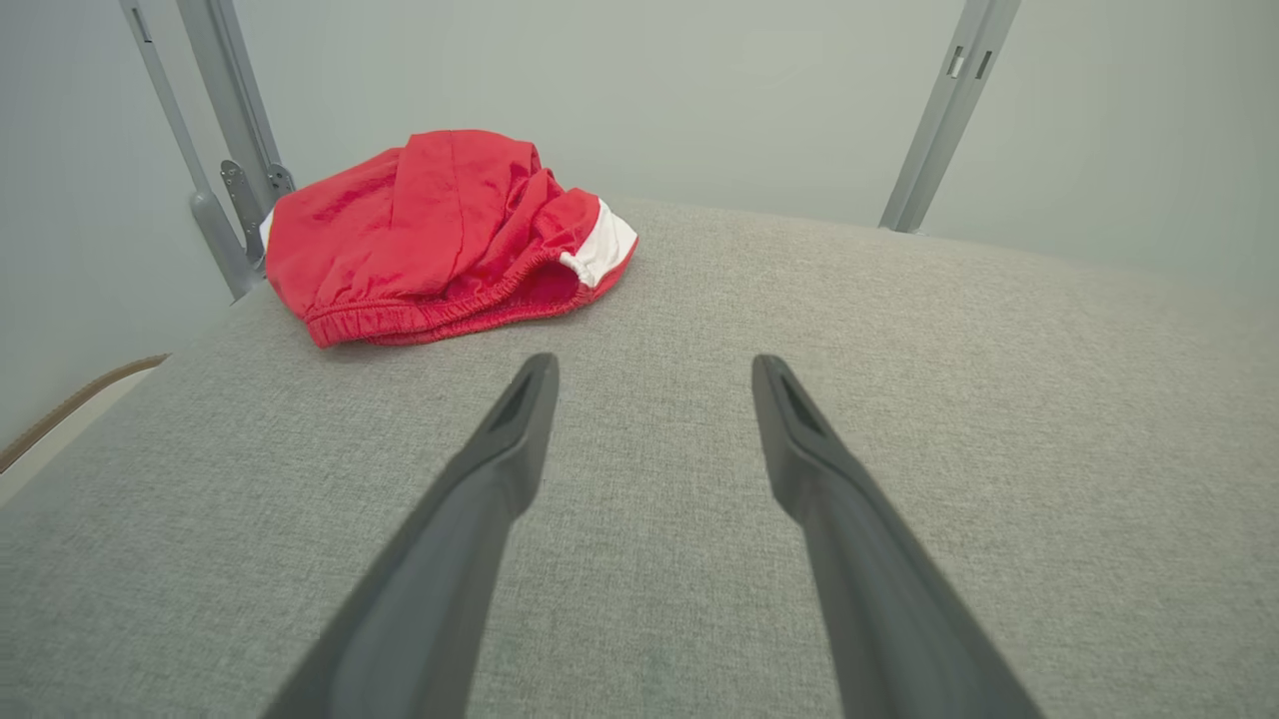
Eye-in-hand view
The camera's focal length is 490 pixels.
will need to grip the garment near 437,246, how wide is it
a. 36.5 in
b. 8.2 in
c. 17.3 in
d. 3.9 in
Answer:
b
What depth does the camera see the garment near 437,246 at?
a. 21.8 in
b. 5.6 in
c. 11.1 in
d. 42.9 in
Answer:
c
